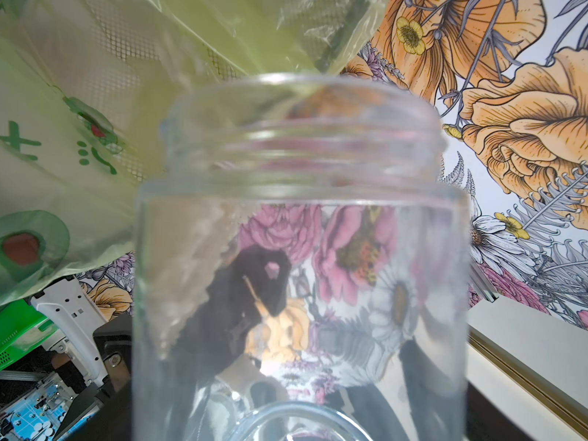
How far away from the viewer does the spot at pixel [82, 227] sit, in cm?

13.7 centimetres

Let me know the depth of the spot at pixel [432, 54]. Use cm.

39.5 centimetres

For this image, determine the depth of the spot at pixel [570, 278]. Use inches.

18.8 inches

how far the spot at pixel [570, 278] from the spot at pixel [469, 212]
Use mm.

213 millimetres

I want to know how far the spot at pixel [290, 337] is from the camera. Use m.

0.065 metres

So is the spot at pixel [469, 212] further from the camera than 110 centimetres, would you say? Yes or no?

no

